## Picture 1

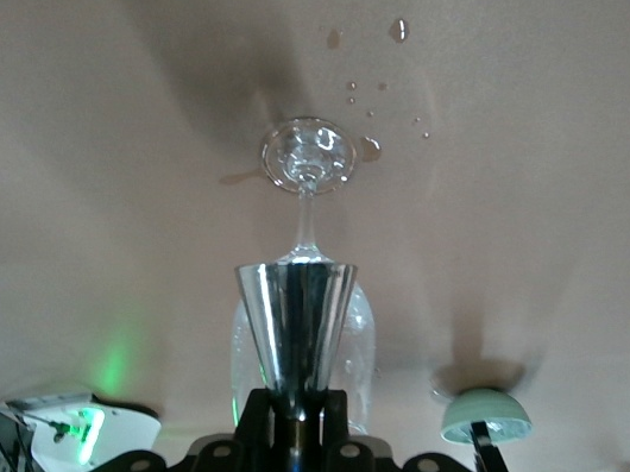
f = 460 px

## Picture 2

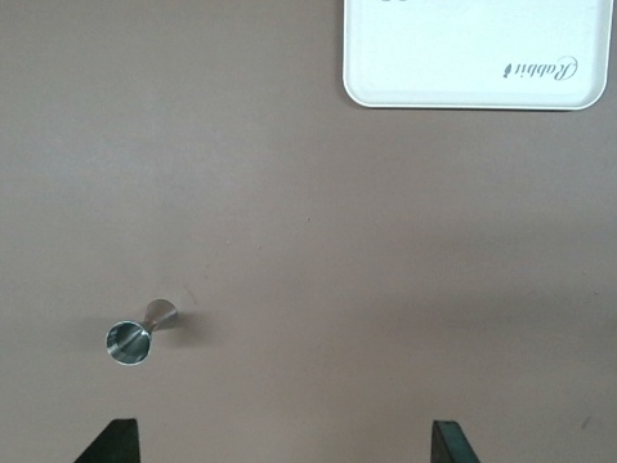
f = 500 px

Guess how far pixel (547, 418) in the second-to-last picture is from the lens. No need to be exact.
79 centimeters.
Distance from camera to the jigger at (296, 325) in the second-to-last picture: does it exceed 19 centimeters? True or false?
False.
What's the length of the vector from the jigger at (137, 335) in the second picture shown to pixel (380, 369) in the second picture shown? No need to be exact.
30 centimeters.
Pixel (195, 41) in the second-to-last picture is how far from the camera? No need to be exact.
27 centimeters.
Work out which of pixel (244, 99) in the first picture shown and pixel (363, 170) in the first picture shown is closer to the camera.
Pixel (244, 99) in the first picture shown.
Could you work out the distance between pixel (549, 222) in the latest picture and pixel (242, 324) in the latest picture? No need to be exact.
40 centimeters.
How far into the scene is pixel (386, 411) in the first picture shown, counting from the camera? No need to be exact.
76 centimeters.
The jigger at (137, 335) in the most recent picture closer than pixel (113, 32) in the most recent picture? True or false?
True.
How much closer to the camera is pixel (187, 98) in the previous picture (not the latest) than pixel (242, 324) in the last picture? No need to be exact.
33 centimeters.
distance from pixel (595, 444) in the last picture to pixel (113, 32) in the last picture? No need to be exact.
79 centimeters.
